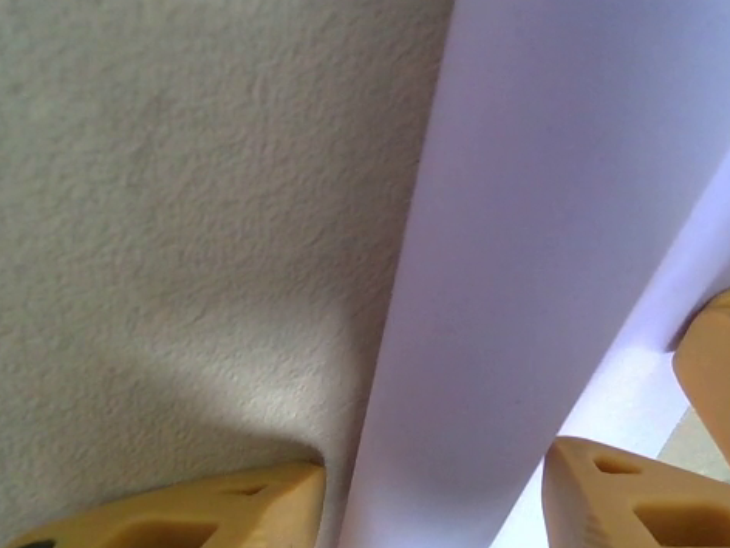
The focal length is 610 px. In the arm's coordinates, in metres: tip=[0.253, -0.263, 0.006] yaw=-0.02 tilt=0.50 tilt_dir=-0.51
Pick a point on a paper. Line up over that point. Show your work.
Paper: pixel (620, 110)
Where the gripper would land: (418, 465)
Gap right in the image ≈ 0.013 m
Gap up in the image ≈ 0.062 m
Image right, in the arm's axes = (cos(yaw), sin(yaw)) = (cos(-0.02), sin(-0.02)) = (1.000, -0.020)
Image up, in the arm's axes = (-sin(yaw), cos(yaw)) = (0.020, 1.000)
Move = gap right × image right + gap up × image up = 0.013 × (1.000, -0.020) + 0.062 × (0.020, 1.000) = (0.014, 0.062) m
New position = tip + move = (0.253, -0.263) + (0.014, 0.062) = (0.267, -0.201) m
Distance to move = √(0.014² + 0.062²) = 0.064 m
Lined up already (within 0.02 m)? 0.064 ≥ 0.02, so no
